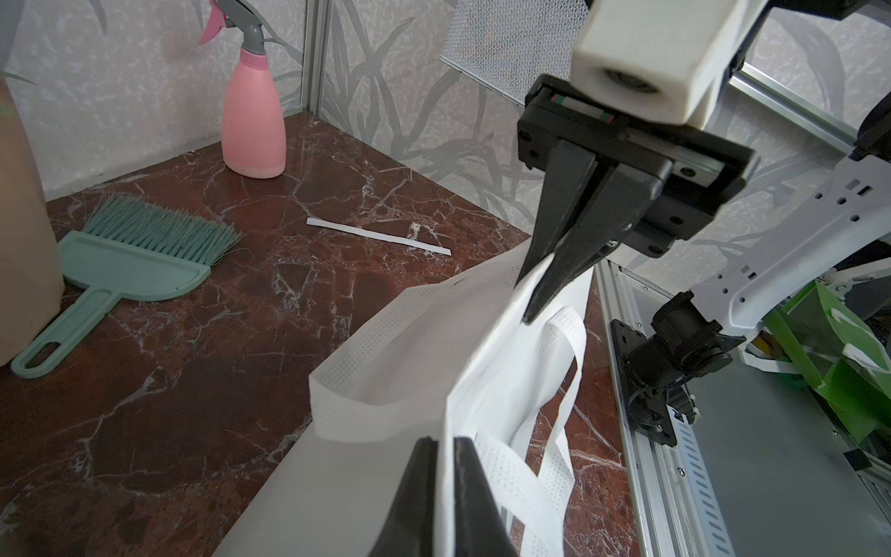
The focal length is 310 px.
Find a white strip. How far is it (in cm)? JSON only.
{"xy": [377, 236], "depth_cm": 49.3}
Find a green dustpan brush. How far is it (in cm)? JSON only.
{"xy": [140, 254], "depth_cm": 31.7}
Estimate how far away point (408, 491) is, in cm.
7.0
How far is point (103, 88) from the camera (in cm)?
36.4
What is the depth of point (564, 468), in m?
0.34
